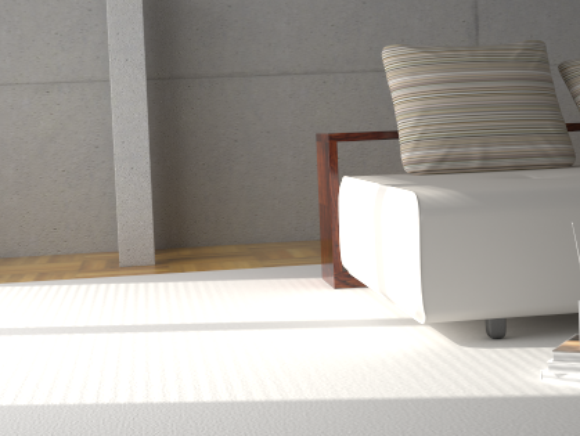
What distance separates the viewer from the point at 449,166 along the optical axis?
532 cm

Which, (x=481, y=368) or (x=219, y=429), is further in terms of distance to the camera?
(x=481, y=368)

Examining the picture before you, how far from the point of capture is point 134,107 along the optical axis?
6.90 meters

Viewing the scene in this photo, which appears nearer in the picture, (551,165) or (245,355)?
(245,355)

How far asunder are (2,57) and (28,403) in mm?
4569

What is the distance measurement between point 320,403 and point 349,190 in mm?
2026

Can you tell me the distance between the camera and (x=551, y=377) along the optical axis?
3.48 m

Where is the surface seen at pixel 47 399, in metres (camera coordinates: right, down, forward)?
(-0.70, 0.52, 3.59)

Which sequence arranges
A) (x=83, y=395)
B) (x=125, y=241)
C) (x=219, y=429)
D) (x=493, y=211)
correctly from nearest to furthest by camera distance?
(x=219, y=429) → (x=83, y=395) → (x=493, y=211) → (x=125, y=241)

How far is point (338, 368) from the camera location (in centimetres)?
382

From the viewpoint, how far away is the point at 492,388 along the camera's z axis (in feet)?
11.3

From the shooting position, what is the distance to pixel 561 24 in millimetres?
8134

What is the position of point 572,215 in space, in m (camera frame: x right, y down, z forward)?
(0.95, -0.01, 4.09)

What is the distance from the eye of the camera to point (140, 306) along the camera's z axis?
538cm

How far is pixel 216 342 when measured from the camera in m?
4.39

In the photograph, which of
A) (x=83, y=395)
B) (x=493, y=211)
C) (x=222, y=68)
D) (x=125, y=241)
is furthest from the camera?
(x=222, y=68)

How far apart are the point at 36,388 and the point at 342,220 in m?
2.04

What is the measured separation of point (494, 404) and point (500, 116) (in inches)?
93.2

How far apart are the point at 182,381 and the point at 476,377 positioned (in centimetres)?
89

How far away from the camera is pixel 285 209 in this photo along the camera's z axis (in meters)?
8.00

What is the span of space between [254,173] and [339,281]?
244 cm

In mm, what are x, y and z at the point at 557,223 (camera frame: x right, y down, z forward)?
(899, 18, 4086)
